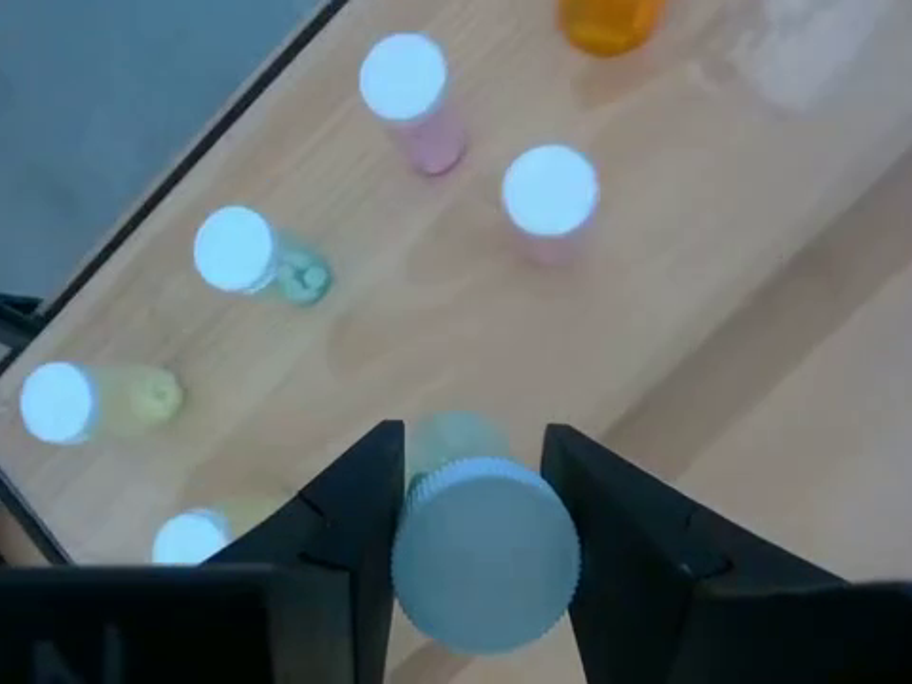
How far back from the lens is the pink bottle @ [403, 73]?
18.3 cm from the camera.
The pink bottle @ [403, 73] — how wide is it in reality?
I'd say 2.2 cm.
